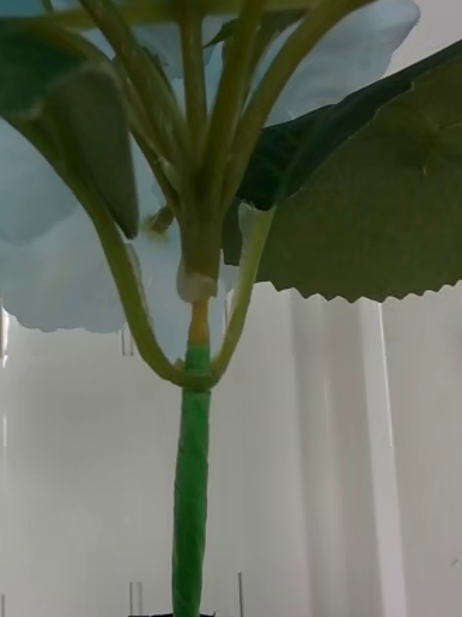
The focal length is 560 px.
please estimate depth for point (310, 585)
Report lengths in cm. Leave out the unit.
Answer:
26.5
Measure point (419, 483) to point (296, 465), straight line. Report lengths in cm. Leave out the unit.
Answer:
7.2
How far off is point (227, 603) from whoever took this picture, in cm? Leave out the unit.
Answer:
25.2
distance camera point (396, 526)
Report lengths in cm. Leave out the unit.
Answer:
28.7
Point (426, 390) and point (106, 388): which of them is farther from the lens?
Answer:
point (426, 390)
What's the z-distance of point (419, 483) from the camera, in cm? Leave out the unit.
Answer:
29.6
